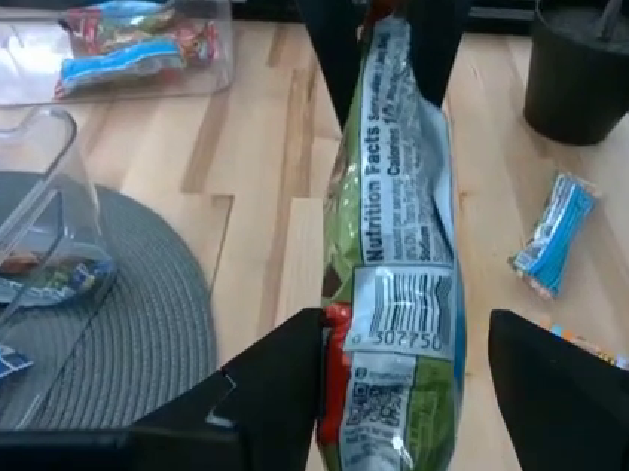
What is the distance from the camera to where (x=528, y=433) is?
82 millimetres

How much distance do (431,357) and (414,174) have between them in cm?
3.9

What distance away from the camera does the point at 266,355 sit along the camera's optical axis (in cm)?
8.0

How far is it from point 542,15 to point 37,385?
0.454m

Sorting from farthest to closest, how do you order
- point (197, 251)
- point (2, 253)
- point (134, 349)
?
point (197, 251), point (134, 349), point (2, 253)

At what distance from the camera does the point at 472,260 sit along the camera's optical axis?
335 mm

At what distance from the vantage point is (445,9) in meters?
0.110

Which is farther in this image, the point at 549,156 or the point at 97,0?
the point at 97,0

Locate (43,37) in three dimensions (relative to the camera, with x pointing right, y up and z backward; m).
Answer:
(-0.232, 0.171, -0.440)

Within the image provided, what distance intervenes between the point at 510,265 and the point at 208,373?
205 millimetres

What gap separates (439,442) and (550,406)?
2.0 centimetres

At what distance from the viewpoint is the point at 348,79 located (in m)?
0.118

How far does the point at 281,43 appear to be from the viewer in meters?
0.535

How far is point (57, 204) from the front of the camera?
0.822 ft

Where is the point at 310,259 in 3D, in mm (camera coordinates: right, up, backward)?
(-2, -17, -339)

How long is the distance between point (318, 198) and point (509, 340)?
11.66 inches

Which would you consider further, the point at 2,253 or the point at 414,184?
the point at 2,253

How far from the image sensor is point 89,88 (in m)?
0.461

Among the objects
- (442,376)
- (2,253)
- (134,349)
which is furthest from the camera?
(134,349)

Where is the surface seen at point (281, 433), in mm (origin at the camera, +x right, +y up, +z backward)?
(-5, -30, -73)

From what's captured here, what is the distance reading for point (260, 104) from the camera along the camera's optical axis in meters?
0.461

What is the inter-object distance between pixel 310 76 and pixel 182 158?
16.5 centimetres
